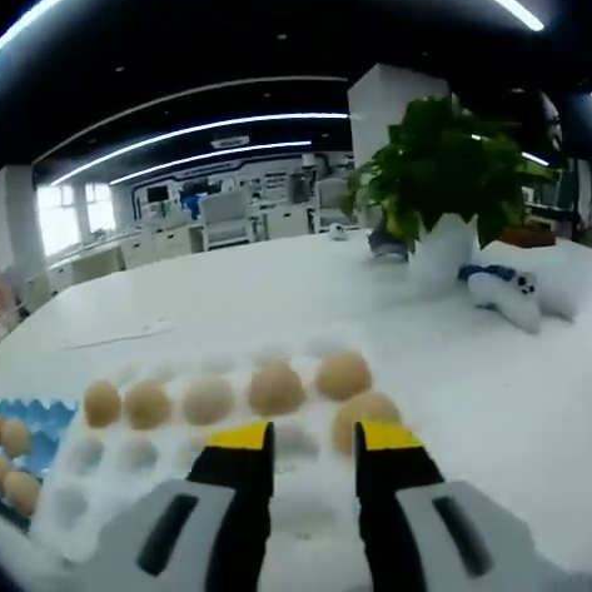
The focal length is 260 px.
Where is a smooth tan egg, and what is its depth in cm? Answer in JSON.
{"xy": [343, 378], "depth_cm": 18.1}
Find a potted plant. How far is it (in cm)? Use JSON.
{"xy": [449, 175], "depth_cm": 31.4}
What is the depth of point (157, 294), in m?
0.52
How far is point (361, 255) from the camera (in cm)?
64.1
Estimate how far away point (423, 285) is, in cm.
43.7
